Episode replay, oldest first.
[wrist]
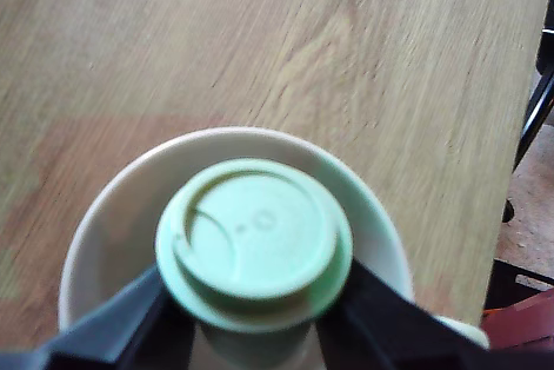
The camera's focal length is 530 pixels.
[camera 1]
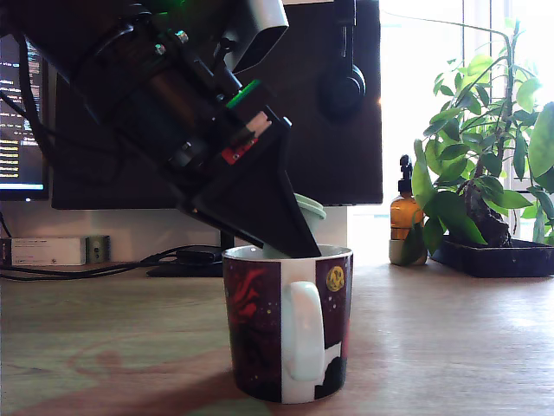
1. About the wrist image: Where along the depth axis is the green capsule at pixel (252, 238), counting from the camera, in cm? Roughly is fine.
Roughly 9 centimetres.
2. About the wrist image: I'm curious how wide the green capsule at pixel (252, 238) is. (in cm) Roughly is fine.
Something like 3 centimetres.
